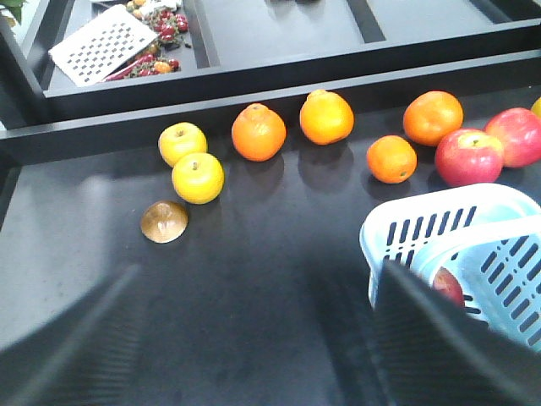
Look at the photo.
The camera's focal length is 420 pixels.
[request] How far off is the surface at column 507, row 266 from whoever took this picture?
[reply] 49.6cm.
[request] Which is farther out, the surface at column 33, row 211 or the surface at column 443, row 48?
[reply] The surface at column 443, row 48.
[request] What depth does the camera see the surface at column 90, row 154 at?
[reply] 76.8cm.
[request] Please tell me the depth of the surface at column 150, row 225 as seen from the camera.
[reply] 63.2cm.
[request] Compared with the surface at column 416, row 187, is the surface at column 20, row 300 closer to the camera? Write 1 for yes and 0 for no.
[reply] 1
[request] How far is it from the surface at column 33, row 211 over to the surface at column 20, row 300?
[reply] 16.4cm.
